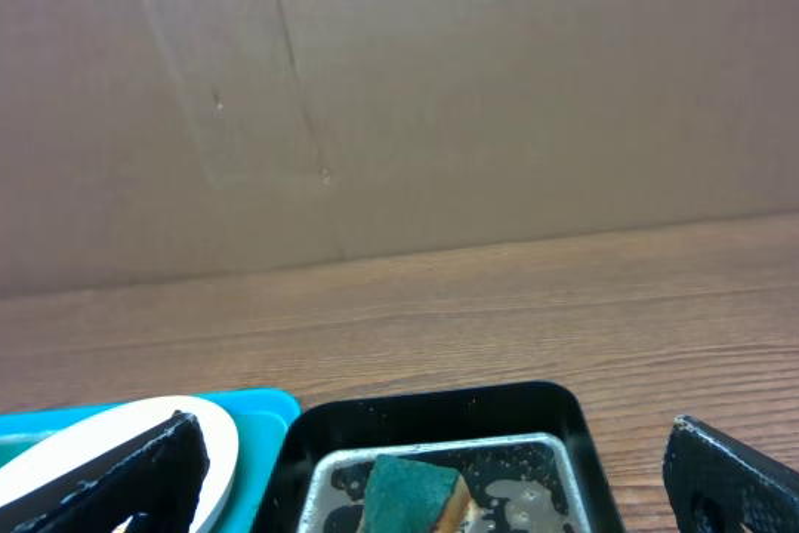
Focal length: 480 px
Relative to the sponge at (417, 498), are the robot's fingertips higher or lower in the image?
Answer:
higher
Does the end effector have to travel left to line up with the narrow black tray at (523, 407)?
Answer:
no
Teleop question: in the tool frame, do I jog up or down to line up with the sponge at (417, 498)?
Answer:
down
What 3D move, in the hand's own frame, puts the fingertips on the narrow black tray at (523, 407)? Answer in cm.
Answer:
right 5.9 cm, down 14.7 cm and forward 17.8 cm
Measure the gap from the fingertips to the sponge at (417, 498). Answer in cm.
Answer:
19.0 cm
